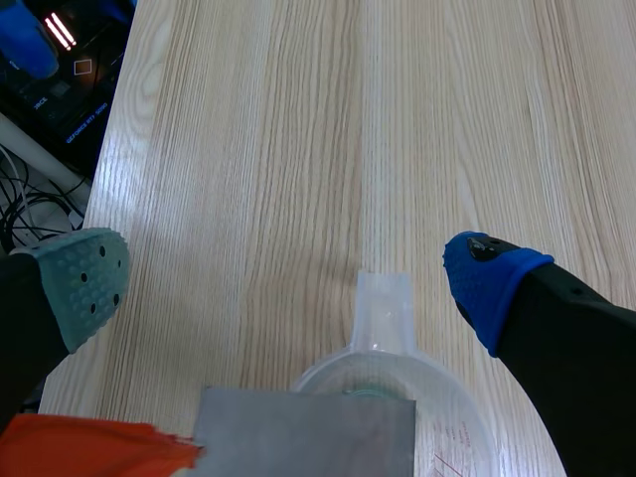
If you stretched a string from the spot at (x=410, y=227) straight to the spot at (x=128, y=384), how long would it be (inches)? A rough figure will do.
Roughly 9 inches in a straight line.
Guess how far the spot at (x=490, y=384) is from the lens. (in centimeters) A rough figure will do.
I'd say 26 centimeters.
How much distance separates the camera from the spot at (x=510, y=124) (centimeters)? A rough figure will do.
Its depth is about 33 centimeters.
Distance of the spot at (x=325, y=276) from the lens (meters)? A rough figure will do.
0.28 meters from the camera.
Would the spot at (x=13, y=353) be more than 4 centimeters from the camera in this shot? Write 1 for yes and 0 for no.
1
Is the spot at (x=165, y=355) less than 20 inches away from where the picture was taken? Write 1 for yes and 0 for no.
1
